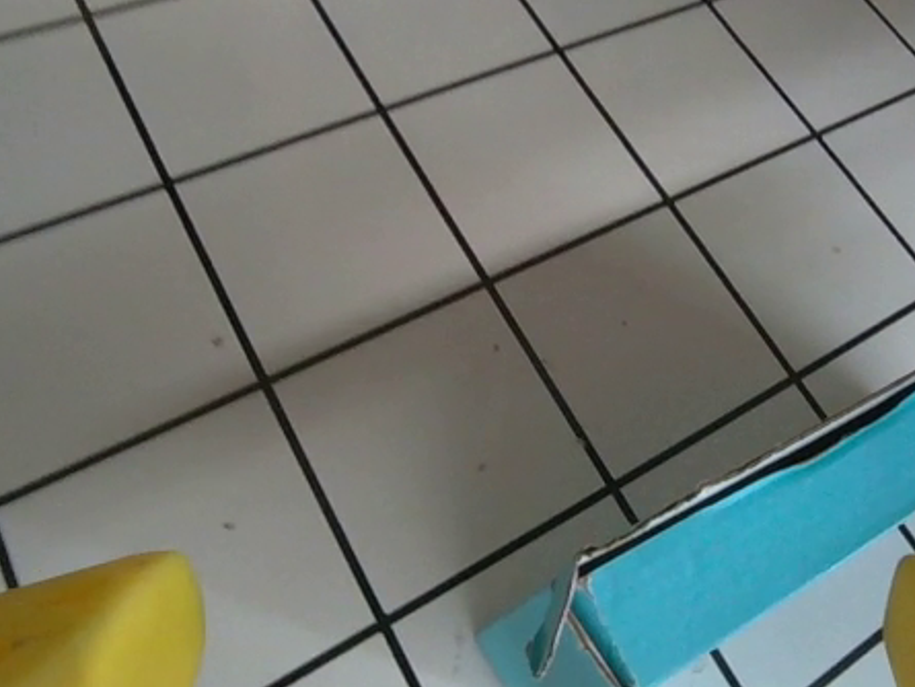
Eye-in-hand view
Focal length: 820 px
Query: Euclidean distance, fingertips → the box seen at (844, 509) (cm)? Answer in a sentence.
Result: It's 12.5cm.
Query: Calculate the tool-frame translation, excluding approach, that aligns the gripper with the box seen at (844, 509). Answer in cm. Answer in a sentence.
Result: Shift 7.3cm to the right and 5.9cm down.
